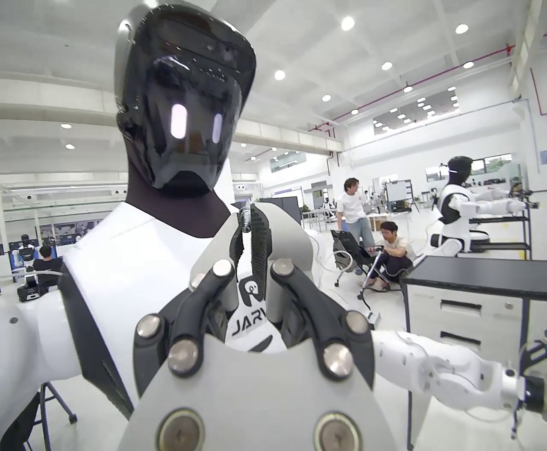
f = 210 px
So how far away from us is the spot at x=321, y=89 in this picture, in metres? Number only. 5.22
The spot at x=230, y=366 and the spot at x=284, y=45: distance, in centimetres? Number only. 517
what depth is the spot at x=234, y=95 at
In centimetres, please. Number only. 26
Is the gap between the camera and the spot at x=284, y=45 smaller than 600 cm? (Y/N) Y.
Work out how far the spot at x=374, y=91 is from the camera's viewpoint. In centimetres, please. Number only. 557
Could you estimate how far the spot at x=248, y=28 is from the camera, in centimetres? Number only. 353
